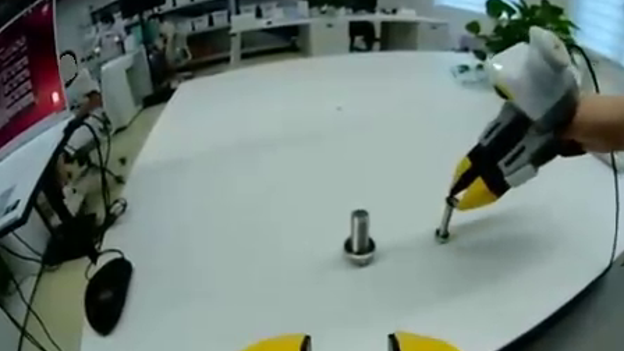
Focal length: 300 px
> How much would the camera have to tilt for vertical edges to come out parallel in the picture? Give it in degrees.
approx. 35°
